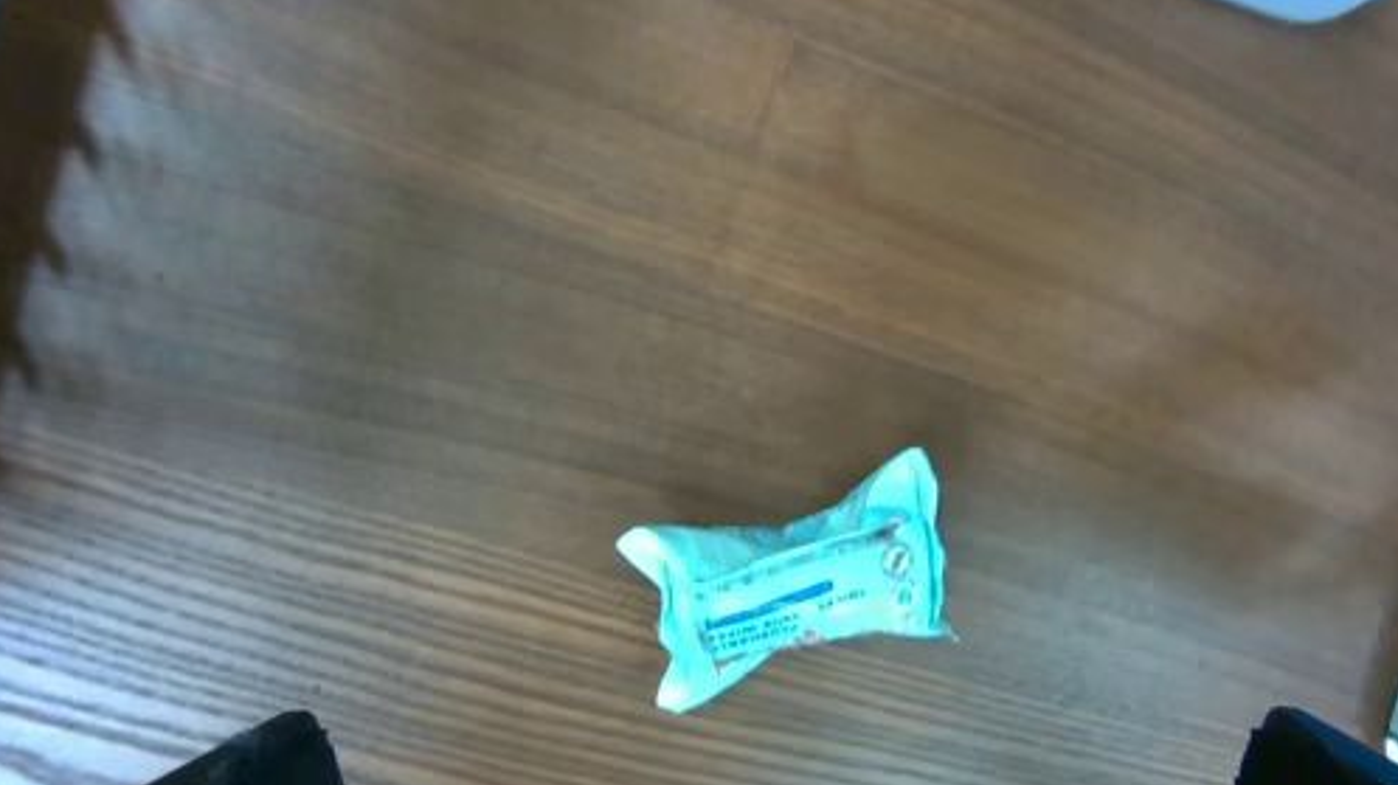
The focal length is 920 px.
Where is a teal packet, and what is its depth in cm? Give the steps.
Location: (828, 578)
Opposite edges: (662, 616), (939, 540)
Span in pixels = sqrt((939 - 662)^2 + (616 - 540)^2) = 287 px
Actual span ≈ 10.8 cm
Depth = focal length * actual span / span in pixels = 920 * 10.8 / 287 = 34.6 cm
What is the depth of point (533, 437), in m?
0.35
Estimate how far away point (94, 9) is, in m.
0.30
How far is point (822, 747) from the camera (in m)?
0.39
